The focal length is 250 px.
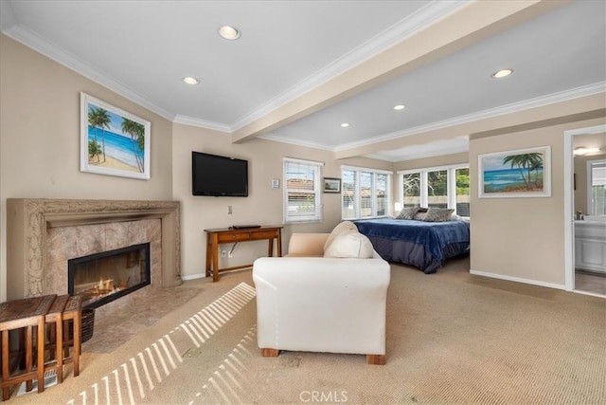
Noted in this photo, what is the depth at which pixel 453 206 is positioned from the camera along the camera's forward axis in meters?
6.11

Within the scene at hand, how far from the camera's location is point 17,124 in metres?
1.84

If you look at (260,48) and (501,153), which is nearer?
(260,48)

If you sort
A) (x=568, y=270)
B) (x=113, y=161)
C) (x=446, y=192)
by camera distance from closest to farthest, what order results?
(x=113, y=161), (x=568, y=270), (x=446, y=192)

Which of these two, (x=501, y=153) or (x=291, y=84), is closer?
(x=291, y=84)

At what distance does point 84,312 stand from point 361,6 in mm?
3113

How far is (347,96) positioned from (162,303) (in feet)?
9.77

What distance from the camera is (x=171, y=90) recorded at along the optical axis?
2.85m

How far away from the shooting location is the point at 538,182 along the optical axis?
3.42 metres

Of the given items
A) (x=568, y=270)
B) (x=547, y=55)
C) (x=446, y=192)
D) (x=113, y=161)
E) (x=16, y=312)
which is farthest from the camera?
(x=446, y=192)

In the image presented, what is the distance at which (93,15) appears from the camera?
5.61 feet

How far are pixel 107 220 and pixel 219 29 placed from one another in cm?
211

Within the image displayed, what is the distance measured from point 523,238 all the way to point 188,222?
474cm

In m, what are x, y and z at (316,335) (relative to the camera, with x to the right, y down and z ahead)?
(0.10, 0.93, 1.78)

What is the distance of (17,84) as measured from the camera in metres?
1.85

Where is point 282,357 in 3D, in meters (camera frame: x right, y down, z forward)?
(-0.15, 1.13, 1.87)

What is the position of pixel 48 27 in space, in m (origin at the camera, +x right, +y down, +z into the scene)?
(-1.83, -1.26, 1.83)

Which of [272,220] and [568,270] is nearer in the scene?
[568,270]

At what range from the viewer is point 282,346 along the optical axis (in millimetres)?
1825

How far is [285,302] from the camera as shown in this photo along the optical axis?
1755 millimetres

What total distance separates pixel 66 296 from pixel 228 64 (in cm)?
226

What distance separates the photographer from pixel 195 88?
2.80 metres

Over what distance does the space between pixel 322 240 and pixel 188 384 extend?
206cm
